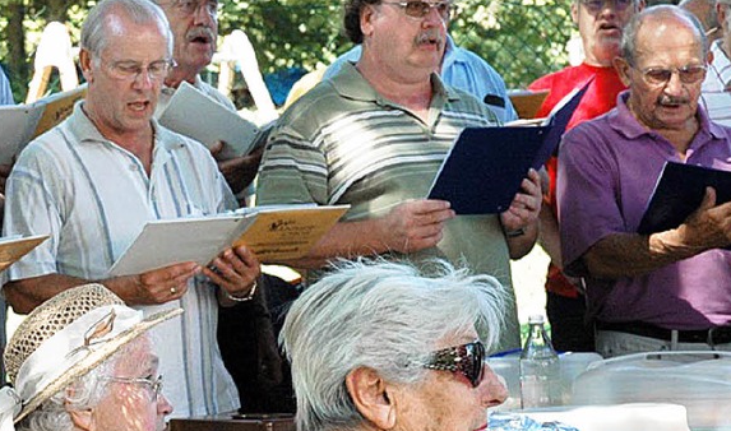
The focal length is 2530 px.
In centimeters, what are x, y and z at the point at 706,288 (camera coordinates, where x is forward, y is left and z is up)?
(864, -116, -25)

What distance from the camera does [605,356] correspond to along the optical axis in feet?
28.7

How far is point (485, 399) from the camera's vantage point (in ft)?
17.4

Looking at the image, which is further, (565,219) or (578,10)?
(578,10)

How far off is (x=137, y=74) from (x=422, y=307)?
274cm

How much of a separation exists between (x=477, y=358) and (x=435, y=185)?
2753 mm

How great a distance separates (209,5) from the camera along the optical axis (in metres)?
9.36

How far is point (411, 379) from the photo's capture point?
516 centimetres

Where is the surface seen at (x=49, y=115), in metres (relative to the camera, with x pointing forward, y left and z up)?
(8.16, 1.02, 0.32)

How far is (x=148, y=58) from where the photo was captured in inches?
304

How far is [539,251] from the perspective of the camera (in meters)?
19.6

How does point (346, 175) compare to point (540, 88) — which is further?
point (540, 88)

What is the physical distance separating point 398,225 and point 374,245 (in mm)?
124

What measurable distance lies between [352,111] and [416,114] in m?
0.23

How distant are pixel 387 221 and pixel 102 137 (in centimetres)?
95

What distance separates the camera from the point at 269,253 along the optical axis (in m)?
7.67

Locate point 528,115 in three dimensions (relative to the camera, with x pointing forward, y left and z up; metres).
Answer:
(9.89, -0.64, 0.39)

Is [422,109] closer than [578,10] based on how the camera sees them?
Yes

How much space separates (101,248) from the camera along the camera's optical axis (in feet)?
24.9

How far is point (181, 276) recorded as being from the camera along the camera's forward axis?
7.31 m

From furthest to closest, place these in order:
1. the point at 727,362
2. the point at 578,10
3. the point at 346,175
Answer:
the point at 578,10
the point at 346,175
the point at 727,362

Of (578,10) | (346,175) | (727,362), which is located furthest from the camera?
(578,10)

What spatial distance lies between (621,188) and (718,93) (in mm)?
1083
